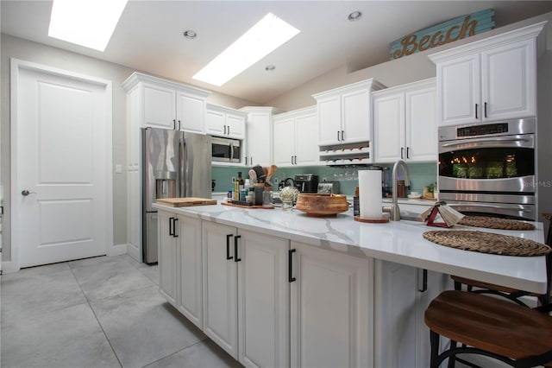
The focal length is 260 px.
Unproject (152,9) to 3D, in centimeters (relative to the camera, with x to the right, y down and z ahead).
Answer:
(-139, -195, 292)

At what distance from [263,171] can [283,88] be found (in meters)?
3.49

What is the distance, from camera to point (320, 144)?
418 cm

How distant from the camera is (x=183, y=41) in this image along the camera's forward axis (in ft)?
11.5

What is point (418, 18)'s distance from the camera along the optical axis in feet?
10.7

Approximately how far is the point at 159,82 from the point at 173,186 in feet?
4.79

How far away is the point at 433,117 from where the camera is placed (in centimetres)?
313

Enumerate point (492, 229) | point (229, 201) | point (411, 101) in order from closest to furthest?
point (492, 229) → point (229, 201) → point (411, 101)

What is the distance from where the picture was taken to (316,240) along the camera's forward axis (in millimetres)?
990

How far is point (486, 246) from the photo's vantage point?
0.81 metres

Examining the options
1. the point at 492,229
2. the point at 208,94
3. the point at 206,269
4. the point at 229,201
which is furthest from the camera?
the point at 208,94

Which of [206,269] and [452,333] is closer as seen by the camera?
[452,333]

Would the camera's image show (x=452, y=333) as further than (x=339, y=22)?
No

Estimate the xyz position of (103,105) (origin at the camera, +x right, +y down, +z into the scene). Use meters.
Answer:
(-2.49, -1.12, 3.74)

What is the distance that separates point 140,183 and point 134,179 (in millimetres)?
210

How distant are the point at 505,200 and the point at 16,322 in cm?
427

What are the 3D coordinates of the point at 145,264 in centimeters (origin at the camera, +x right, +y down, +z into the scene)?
(-173, 107, 343)

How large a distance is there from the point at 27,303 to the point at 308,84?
482 cm

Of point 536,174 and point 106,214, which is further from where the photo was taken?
point 106,214

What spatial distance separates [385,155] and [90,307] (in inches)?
144

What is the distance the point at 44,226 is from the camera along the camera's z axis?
11.0 ft

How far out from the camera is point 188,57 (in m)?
3.82

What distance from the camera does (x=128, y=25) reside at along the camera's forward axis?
310cm
